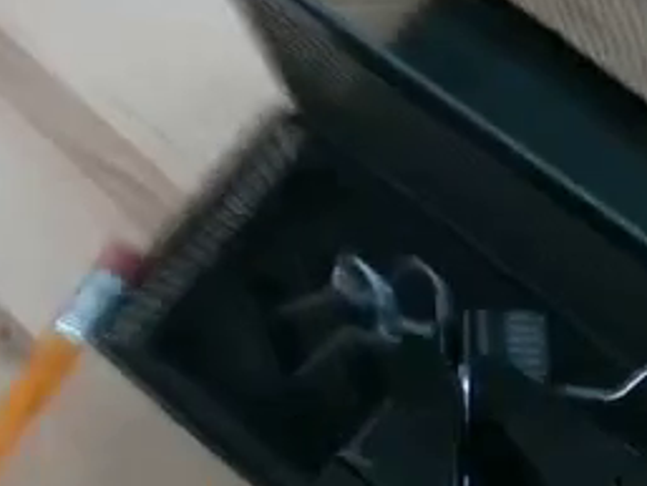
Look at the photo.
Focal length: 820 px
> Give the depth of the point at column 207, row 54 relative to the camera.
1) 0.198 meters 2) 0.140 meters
1) 0.198 meters
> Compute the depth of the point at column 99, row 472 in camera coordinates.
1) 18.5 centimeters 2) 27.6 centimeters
1) 18.5 centimeters
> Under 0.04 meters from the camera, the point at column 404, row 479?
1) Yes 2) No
2) No
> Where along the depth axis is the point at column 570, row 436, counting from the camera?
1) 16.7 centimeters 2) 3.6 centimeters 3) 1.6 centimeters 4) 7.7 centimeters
4) 7.7 centimeters
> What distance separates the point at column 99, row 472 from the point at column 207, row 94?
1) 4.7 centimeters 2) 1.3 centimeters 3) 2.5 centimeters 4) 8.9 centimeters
4) 8.9 centimeters
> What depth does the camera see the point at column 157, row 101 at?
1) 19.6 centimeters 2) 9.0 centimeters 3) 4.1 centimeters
1) 19.6 centimeters
